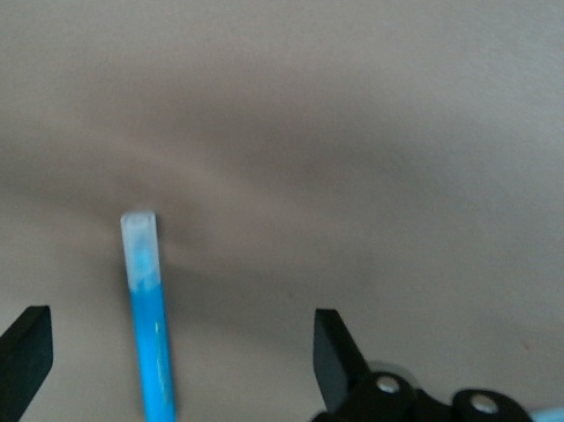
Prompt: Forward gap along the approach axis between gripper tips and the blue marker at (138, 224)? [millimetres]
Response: about 43 mm

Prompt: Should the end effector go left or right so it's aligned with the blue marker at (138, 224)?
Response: left

